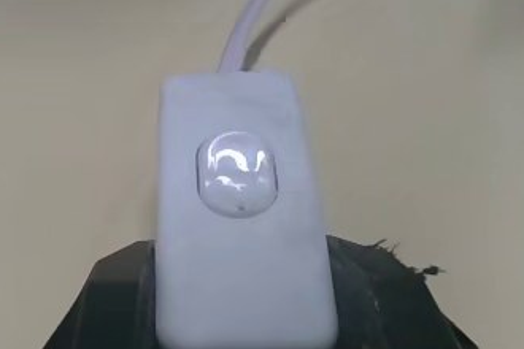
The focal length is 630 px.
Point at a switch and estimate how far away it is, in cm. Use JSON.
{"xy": [234, 208], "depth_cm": 8.5}
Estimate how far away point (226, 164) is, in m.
0.09
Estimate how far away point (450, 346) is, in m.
0.07
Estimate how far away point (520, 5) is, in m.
0.17
